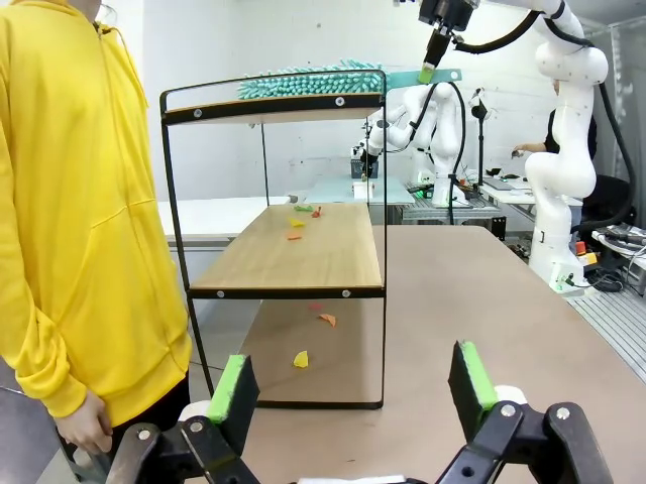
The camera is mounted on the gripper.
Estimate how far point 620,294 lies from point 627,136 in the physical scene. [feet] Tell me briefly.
Roughly 10.0 ft.
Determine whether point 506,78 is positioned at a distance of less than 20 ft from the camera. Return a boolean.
True
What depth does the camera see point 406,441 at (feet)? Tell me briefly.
It's about 1.1 ft away.
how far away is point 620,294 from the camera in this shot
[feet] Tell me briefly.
Depth: 2.8 ft.
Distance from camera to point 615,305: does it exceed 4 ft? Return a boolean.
False
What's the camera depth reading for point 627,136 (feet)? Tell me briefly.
The depth is 8.6 ft.
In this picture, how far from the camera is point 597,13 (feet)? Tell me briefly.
8.2 ft, roughly.
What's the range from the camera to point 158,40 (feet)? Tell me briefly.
Roughly 5.5 ft from the viewpoint.
